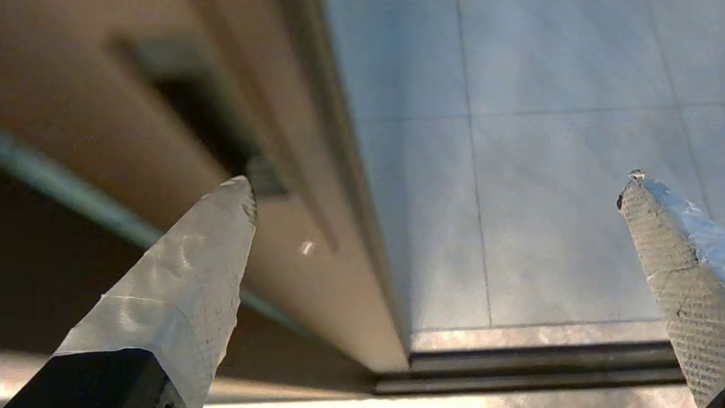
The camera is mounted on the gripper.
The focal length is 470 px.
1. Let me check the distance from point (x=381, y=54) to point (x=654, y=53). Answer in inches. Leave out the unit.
32.0
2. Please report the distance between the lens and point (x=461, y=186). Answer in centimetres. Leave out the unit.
124.8
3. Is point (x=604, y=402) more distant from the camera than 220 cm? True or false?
False.
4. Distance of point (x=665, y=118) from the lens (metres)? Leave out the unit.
1.247
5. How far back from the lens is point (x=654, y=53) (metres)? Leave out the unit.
1.325
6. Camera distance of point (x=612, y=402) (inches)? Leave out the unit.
38.5
